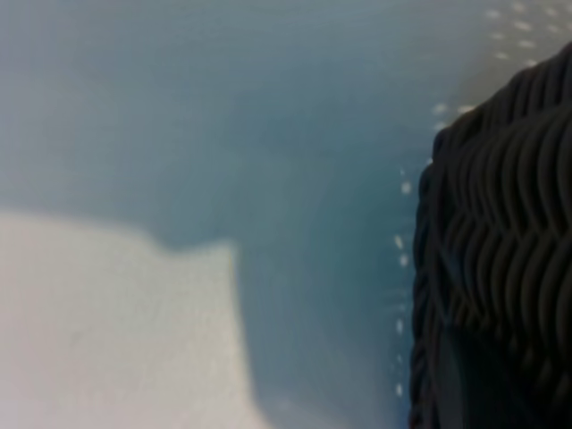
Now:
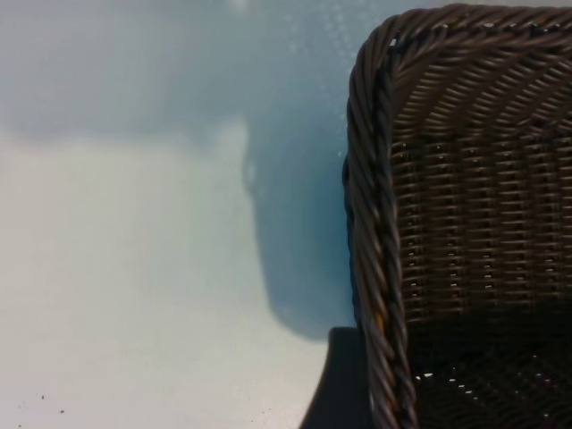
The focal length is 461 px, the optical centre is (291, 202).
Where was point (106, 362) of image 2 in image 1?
out of view
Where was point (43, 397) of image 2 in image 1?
out of view
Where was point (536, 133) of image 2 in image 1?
out of view
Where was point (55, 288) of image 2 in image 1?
out of view
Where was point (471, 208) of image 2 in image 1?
out of view
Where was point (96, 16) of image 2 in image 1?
out of view
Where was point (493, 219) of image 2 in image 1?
out of view
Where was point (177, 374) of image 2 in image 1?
out of view
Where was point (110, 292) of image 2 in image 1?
[1, 345]
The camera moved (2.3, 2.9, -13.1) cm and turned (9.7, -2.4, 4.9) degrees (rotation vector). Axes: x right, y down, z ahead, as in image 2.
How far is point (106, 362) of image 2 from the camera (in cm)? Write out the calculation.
In image 1: out of view, so can't triangulate
Estimated depth ≈ 28.1 cm
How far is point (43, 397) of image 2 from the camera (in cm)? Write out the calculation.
In image 1: out of view, so can't triangulate
Estimated depth ≈ 27.1 cm
